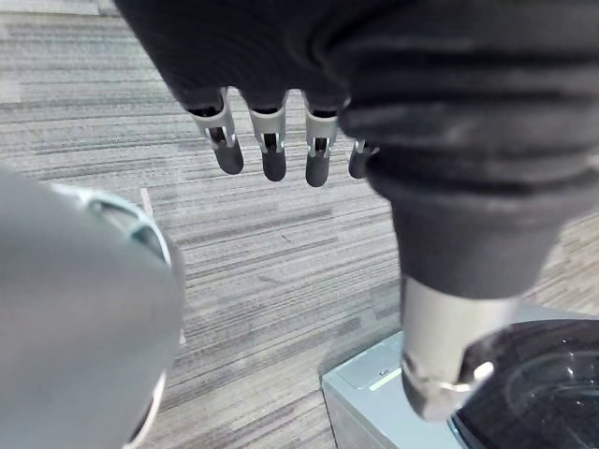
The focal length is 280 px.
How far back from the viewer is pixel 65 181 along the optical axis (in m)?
0.496

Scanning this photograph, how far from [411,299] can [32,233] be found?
0.424 ft

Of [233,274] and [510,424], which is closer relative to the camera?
[510,424]

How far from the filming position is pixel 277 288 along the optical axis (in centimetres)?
64.3

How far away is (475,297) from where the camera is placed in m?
0.062

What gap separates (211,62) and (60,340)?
0.343ft

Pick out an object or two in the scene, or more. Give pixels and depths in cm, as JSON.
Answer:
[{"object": "floor", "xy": [281, 270], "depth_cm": 64.8}]

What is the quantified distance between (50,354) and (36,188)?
7.3 cm

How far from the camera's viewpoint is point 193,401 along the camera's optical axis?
0.564 metres

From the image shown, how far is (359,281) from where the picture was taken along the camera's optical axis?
2.407 feet

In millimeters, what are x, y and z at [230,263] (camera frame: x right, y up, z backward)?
(-161, -64, -603)

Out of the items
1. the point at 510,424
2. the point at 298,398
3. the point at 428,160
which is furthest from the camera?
the point at 298,398

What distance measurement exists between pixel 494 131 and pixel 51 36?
0.744 m

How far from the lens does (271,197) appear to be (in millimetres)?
645

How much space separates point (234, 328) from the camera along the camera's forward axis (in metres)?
0.601

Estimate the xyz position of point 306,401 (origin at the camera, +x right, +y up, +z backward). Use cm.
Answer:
(0.1, -39.3, -66.2)

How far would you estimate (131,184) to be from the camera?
0.536m

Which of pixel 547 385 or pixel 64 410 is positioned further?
pixel 547 385
